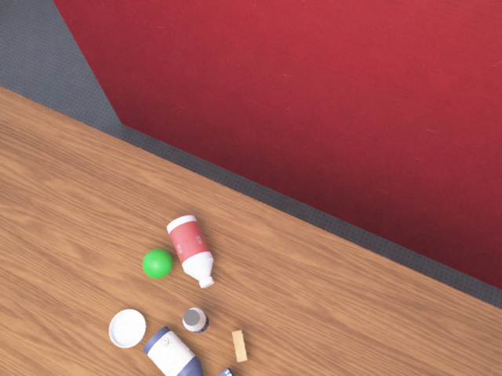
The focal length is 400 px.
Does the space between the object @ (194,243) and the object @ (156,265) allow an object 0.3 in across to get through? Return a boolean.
True
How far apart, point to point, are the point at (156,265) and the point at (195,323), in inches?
About 6.9 in.
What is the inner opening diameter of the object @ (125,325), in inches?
About 2.9 in.
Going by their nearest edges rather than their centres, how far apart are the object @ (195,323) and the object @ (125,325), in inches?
About 3.6 in.
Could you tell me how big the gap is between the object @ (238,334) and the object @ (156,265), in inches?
About 7.5 in.
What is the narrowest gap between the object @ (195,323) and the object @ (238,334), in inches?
About 2.2 in.
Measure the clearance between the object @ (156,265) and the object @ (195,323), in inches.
About 4.1 in.
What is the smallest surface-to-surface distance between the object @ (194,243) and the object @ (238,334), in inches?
About 4.4 in.
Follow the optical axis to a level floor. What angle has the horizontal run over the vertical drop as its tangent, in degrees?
About 23°.
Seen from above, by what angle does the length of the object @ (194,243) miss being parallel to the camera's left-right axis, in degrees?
About 64°.
